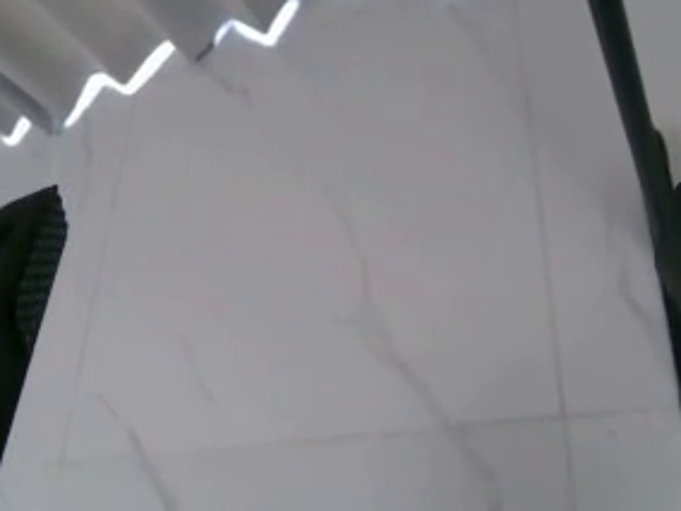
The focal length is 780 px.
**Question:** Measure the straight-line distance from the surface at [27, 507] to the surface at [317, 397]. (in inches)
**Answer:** 20.7 in

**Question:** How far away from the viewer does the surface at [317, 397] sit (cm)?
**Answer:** 111.3 cm

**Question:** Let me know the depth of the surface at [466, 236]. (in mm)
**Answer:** 1125 mm

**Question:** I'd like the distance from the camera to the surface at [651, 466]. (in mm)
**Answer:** 910 mm

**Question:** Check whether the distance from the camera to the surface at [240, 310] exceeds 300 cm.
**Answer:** no

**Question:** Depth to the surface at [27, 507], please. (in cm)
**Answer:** 123.7 cm

